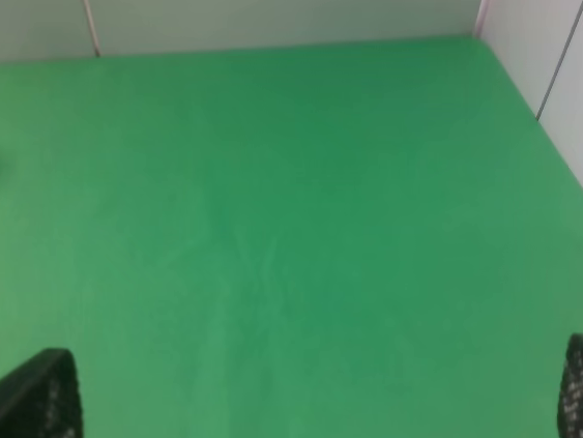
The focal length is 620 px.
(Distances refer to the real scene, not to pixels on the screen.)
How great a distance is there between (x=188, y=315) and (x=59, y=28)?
14.07 inches

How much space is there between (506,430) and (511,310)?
91mm

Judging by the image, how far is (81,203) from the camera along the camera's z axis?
1.634ft

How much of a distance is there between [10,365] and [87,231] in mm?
117

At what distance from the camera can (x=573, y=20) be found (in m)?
0.52

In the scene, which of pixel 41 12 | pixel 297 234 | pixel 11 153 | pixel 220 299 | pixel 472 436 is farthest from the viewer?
pixel 41 12

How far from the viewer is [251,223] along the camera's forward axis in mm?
488

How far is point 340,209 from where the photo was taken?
50.1cm

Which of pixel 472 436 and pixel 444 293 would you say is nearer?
pixel 472 436

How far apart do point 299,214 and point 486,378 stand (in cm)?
18.4

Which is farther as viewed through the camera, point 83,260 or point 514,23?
point 514,23

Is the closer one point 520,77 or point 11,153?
point 11,153

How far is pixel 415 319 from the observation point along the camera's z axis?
427 millimetres

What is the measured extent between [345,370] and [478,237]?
0.528 feet

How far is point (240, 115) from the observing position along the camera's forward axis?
23.12 inches

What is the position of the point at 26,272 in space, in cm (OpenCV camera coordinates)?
(-18.8, 3.8, 44.8)

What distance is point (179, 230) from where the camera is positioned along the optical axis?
0.48 metres

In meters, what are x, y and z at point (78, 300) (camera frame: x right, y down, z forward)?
(-0.146, 0.056, 0.431)

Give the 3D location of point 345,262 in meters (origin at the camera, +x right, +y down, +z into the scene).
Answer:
(0.040, 0.032, 0.462)

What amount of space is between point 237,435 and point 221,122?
0.999 feet

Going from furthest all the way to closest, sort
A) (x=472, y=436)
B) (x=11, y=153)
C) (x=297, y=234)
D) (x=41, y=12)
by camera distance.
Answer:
1. (x=41, y=12)
2. (x=11, y=153)
3. (x=297, y=234)
4. (x=472, y=436)

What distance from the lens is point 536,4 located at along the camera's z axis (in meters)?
0.57

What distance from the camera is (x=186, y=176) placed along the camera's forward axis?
52.5 cm
